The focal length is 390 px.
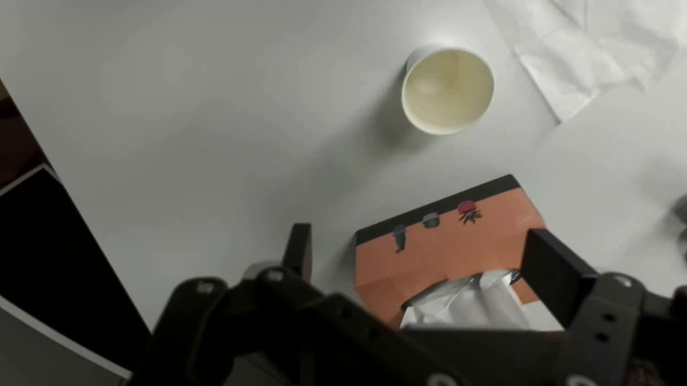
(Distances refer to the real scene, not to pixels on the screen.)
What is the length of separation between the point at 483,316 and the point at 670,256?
387 millimetres

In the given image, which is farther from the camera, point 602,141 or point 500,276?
point 602,141

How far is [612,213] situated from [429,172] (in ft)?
0.905

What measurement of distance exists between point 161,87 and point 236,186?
0.162 m

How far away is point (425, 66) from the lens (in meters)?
0.471

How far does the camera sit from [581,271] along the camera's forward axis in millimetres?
125

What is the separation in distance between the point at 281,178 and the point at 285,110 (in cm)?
10.2

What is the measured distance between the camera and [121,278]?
2.218 ft

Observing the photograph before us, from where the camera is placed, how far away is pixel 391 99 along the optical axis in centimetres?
49.7

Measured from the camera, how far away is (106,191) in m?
0.586

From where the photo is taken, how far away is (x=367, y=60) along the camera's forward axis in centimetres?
47.4

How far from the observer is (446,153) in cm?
53.1

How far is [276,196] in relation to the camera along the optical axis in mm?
578

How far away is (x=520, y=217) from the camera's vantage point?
45.9 centimetres

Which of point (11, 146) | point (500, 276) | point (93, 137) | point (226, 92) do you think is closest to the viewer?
point (500, 276)

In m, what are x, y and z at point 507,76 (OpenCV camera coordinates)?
(0.197, -0.141, 0.475)

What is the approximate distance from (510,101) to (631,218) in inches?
10.68

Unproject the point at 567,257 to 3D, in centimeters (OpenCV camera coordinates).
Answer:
(7.4, 2.2, 13.0)

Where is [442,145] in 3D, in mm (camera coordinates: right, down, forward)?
(132, -64, 526)

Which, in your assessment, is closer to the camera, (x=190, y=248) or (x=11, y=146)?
(x=190, y=248)

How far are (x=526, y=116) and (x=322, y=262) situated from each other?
367 millimetres

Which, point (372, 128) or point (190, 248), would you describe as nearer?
point (372, 128)

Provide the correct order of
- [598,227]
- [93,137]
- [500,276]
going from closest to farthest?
[500,276] < [93,137] < [598,227]
